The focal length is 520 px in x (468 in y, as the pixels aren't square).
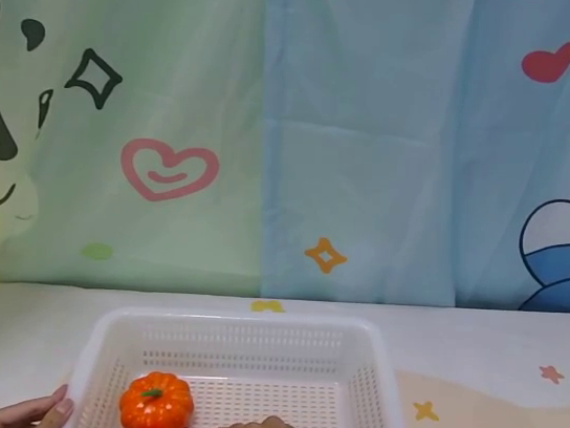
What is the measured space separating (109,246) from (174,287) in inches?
4.82

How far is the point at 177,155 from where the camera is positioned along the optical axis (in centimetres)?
65.8

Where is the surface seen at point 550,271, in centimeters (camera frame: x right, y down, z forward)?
(41.3, 9.9, 80.2)

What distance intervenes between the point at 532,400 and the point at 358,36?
56.4cm

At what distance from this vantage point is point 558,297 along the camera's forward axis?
839 millimetres

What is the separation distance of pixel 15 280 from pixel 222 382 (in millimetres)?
383

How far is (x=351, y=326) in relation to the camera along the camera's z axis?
64.9cm

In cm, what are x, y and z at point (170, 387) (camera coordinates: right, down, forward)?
(-13.3, 22.5, 59.9)

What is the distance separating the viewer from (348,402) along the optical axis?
63.2 centimetres

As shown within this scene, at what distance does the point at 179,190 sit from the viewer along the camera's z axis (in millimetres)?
698

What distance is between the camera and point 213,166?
0.675 meters

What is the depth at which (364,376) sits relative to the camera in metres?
0.621

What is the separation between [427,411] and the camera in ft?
2.153

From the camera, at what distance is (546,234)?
754mm

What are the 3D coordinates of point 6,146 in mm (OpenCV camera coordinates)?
(-308, -84, 575)

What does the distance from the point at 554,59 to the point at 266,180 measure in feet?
1.192

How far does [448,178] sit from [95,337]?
0.470 metres
